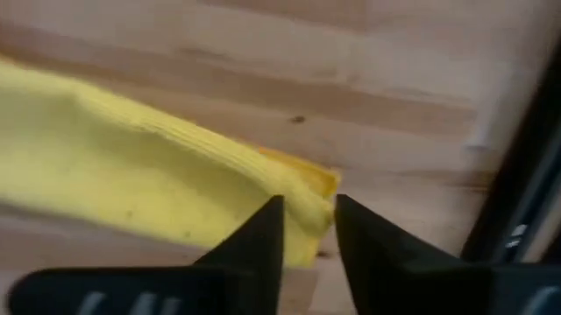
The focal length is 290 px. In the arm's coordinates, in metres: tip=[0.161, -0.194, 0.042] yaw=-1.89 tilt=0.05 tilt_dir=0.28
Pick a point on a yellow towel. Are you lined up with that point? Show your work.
Yellow towel: at (111, 164)
Spot straight below the gripper: (306, 160)
Error right in the picture: about -0.105 m
Error up in the picture: about 0.001 m
Picture right, in the arm's axes = (cos(yaw), sin(yaw)) = (cos(-1.89), sin(-1.89)) = (-0.314, -0.949)
Picture up, in the arm's axes = (-sin(yaw), cos(yaw)) = (0.949, -0.314)
Move = error right * picture right + error up * picture up = -0.105 * (-0.314, -0.949) + 0.001 * (0.949, -0.314) = (0.034, 0.099) m
Target = tip + move = (0.161, -0.194) + (0.034, 0.099) = (0.195, -0.095) m
Length of the move = sqrt(0.034^2 + 0.099^2) = 0.105 m
Lined up (within 0.02 m)? 0.105 >= 0.02, so no
